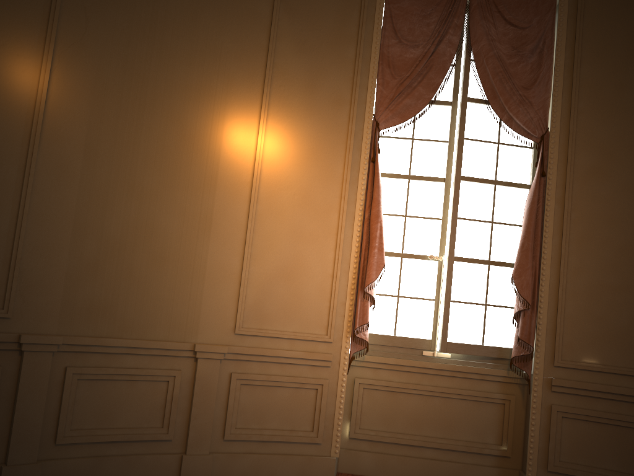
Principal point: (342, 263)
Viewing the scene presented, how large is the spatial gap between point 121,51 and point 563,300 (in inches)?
133

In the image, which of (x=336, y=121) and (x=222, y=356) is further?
(x=336, y=121)

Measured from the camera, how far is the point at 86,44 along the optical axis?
3.32 m

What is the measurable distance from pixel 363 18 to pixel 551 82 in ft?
4.89

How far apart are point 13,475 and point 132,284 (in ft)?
4.01

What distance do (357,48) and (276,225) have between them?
148cm

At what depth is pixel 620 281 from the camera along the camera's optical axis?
375 centimetres

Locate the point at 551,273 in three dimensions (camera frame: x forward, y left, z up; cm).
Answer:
(391, -149, -7)

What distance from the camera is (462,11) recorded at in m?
4.22

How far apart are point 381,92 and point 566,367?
240cm

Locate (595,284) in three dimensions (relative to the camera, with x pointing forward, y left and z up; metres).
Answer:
(3.81, -1.76, -0.15)

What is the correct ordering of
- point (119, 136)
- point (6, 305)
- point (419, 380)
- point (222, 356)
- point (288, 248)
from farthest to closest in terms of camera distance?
point (419, 380)
point (288, 248)
point (222, 356)
point (119, 136)
point (6, 305)

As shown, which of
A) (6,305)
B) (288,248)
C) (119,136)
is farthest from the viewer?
(288,248)

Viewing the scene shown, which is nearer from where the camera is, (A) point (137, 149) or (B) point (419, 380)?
(A) point (137, 149)

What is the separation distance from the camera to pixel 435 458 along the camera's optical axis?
411 cm

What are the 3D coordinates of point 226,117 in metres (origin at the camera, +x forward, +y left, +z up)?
(3.80, 0.80, 1.01)

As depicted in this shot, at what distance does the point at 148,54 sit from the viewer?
3.55 metres

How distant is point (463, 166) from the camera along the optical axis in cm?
420

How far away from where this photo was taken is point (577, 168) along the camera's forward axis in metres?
3.94

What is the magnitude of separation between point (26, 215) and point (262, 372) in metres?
1.76

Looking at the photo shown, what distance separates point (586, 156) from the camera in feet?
12.9

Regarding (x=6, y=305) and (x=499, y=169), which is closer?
(x=6, y=305)

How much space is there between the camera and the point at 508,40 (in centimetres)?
417
